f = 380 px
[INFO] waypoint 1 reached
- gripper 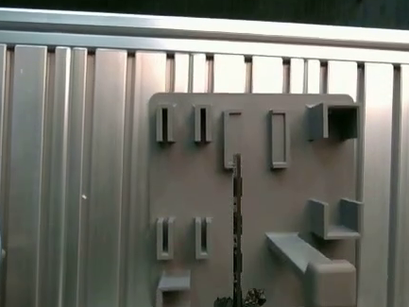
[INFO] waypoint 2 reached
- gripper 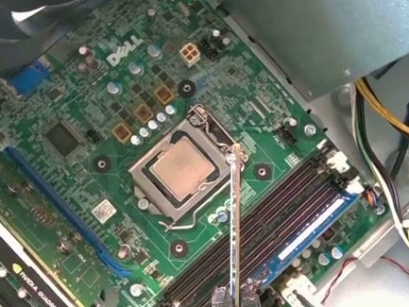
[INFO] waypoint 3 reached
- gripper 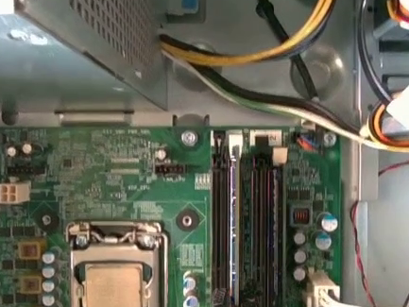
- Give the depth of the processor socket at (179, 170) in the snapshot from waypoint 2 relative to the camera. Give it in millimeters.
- About 245 mm.
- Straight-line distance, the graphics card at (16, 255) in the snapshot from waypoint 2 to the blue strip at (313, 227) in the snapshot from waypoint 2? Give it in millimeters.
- About 167 mm.
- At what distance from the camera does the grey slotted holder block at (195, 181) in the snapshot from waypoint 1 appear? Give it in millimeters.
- About 372 mm.
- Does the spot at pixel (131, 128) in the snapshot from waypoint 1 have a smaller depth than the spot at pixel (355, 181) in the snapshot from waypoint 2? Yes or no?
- No.
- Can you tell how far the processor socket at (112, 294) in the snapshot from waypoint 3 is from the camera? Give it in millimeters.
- About 195 mm.
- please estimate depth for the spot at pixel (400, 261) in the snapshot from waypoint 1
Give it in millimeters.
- About 385 mm.
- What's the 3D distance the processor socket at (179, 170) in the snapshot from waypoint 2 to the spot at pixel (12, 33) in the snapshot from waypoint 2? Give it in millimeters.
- About 121 mm.
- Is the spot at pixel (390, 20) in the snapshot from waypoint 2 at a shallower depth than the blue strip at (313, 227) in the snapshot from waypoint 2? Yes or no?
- Yes.
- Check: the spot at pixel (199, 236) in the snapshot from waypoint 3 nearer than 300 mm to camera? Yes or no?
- Yes.
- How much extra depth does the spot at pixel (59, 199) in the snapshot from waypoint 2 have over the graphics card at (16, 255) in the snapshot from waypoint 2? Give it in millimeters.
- About 67 mm.
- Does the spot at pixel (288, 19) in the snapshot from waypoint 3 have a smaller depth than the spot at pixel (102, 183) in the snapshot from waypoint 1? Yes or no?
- Yes.
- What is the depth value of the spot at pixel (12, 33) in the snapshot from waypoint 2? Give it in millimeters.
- About 179 mm.
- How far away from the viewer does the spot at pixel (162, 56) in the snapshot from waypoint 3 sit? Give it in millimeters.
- About 192 mm.
